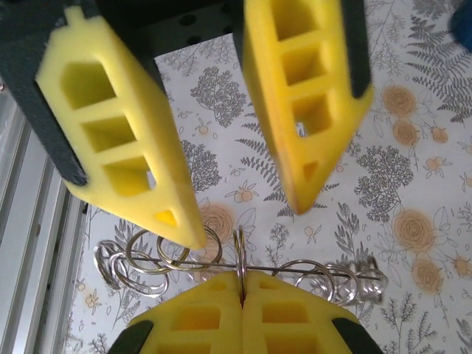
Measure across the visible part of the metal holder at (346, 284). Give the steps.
Physical size ≈ 25.2 cm
Edge pixels: (93, 257), (381, 271)
Size in pixels = √((381 − 93)² + (271 − 257)²) = 288 px
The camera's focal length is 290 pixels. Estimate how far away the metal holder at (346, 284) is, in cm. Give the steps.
Depth = focal length × physical size / size in pixels = 290 × 25.2 / 288 = 25.4 cm
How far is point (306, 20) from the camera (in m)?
0.071
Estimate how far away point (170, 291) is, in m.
0.244
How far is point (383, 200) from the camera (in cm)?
28.5
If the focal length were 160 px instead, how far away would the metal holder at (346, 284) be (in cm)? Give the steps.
Depth = focal length × physical size / size in pixels = 160 × 25.2 / 288 = 14.0 cm
